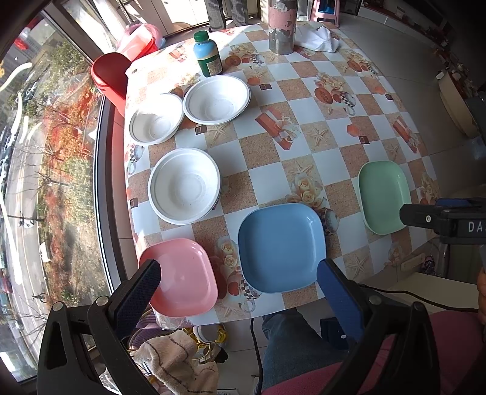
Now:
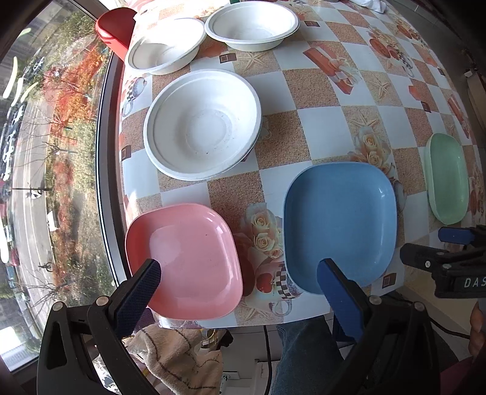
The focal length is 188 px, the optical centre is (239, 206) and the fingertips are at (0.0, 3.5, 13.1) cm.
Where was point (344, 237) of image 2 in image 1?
[285, 255]
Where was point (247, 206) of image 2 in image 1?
[218, 238]
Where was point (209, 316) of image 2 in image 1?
[196, 313]
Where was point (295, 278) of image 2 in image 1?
[253, 285]
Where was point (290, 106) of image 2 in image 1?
[243, 168]
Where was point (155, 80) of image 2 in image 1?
[151, 147]
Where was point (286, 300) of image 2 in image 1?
[250, 300]
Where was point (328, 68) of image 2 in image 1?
[274, 130]
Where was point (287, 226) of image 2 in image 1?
[242, 250]
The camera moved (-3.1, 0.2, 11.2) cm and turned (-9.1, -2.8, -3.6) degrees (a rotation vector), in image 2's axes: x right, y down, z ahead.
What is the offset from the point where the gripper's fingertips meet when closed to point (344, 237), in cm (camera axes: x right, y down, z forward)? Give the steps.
In image 1: (285, 255)
Lens distortion: too large to triangulate
Depth by eye ≈ 18.5 cm
Right of the camera ≈ 11.9 cm
Down from the camera ≈ 3.5 cm
From the fingertips = (right, down, depth) − fingertips = (11.9, 3.5, 18.5) − (0.0, 3.5, 13.1) = (11.9, 0.0, 5.4) cm
Between the fingers? no
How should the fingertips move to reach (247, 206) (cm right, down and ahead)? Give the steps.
In image 1: (218, 238)
Lens distortion: small
With the camera's turn undone = (218, 238) rotated by (9.1, 2.8, 3.6) degrees = (226, 207)
Shift in x = 226 − 247 = -21 px
Pixels from centre = 226 − 239 = -13 px
Depth = (focal length × move right − pixels from centre × move ahead) ÷ shift = (188 × (-3.1) − (-13) × 11.2) ÷ (-21) = (-582.8 − (-145.6)) ÷ (-21) = -437.2 ÷ (-21) = 20.8 cm
Right of the camera = (x − centre x) × depth ÷ focal length = (247 − 239) × 20.8 ÷ 188 = 0.9 cm
Down from the camera = (y − centre y) × depth ÷ focal length = (206 − 206) × 20.8 ÷ 188 = 0.0 cm
From the fingertips = (right, down, depth) − fingertips = (0.9, 0.0, 20.8) − (0.0, 3.5, 13.1) = (0.9, -3.5, 7.7) cm
Between the fingers? no
